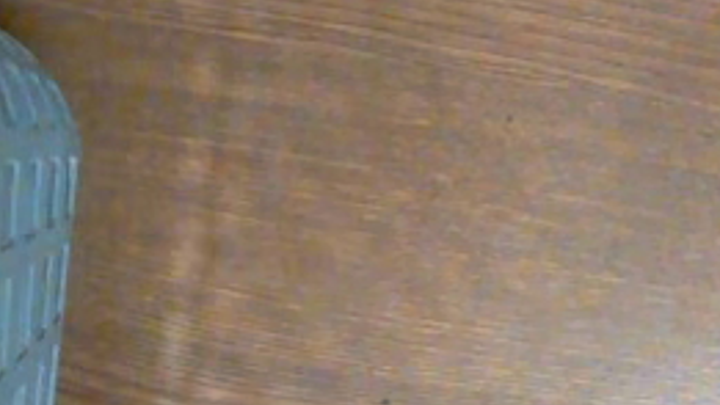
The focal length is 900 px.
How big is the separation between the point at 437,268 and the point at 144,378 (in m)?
0.129

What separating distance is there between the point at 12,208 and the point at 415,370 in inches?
6.83

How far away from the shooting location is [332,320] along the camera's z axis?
0.372m

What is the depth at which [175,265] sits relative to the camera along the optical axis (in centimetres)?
37.2

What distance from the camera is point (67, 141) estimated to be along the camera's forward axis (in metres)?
0.348

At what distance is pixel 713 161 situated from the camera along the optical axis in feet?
1.185

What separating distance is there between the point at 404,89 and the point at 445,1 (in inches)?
1.56

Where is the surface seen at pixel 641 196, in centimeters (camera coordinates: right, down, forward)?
(11.6, -0.3, 36.3)

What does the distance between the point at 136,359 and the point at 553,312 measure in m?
0.172

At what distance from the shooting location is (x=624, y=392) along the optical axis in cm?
37.0

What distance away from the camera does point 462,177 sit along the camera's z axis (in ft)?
1.198

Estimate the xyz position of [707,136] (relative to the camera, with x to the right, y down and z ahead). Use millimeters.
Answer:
(143, -27, 360)

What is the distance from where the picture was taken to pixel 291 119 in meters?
0.366

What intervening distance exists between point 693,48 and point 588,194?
74 millimetres

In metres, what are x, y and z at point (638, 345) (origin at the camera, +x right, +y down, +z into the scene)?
(0.116, 0.059, 0.369)

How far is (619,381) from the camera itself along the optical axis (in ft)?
1.214

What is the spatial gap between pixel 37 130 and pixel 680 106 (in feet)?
0.807

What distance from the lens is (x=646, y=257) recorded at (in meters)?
0.365
